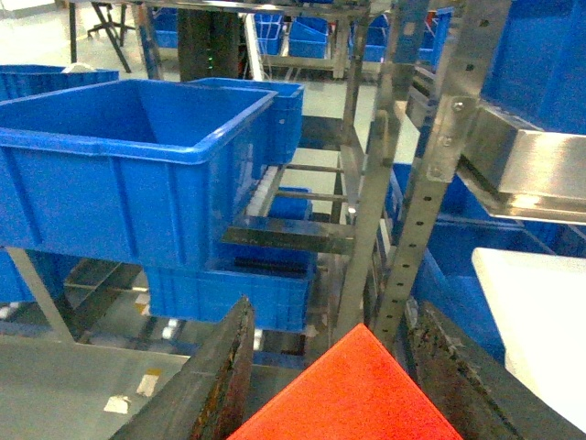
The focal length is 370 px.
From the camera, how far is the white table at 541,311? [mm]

The white table at 541,311 sits about 427 mm away.

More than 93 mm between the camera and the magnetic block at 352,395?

nope

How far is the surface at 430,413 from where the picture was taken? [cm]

Estimated at 8.5 cm.

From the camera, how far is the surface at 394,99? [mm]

Maybe 475 mm.

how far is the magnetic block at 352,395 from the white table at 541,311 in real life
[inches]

Looks like 17.8 in.

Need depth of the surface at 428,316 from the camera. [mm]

Around 89 mm.

